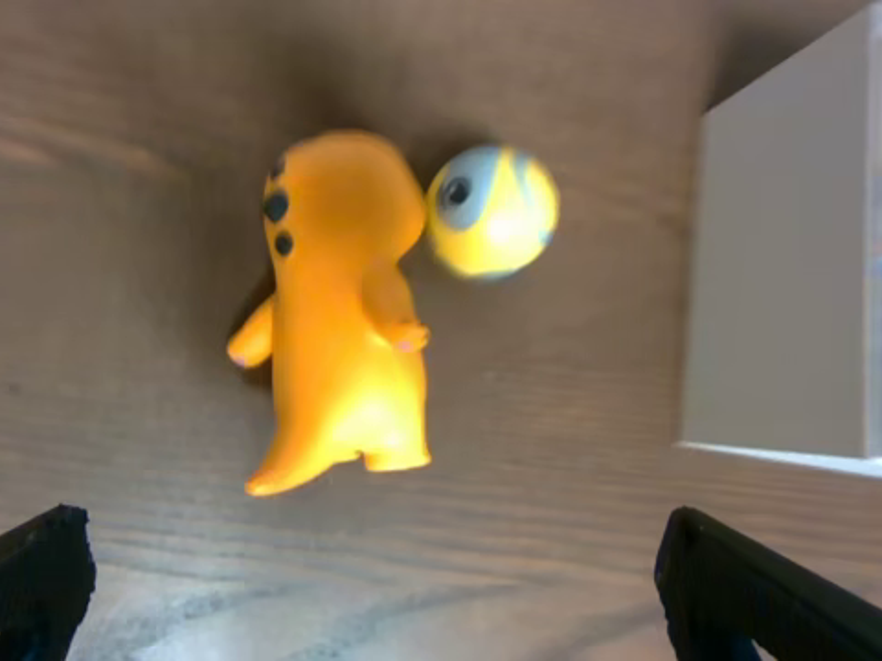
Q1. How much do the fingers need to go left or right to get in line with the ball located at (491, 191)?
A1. 51 millimetres to the right

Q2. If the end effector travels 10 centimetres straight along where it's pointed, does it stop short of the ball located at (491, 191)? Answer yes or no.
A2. yes

